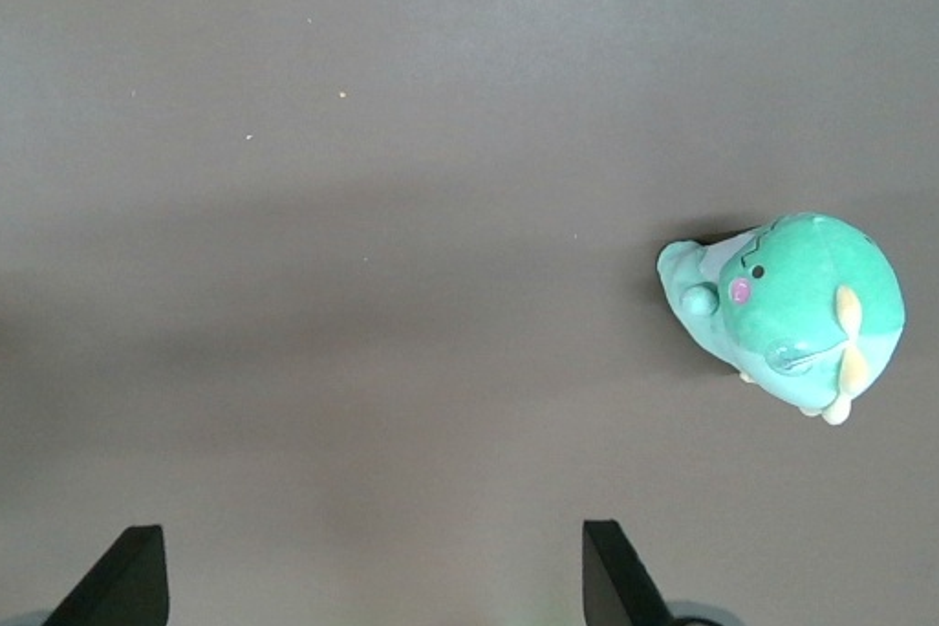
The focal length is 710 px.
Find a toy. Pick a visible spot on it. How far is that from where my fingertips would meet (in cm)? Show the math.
Where the fingertips would meet: at (375, 535), depth ≈ 16.4 cm
Toy: at (793, 301), depth ≈ 41.4 cm
Ahead = object depth - fingertip depth = 41.4 - 16.4 = 25.0 cm
Right of the fingertips ≈ 22.9 cm
Down from the fingertips ≈ -4.6 cm
Distance = √(ahead² + right² + down²) = √(25.0² + 22.9² + (-4.6)²) = 34.2 cm
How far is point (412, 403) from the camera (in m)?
0.626
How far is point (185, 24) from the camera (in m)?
0.549
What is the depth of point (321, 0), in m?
0.540
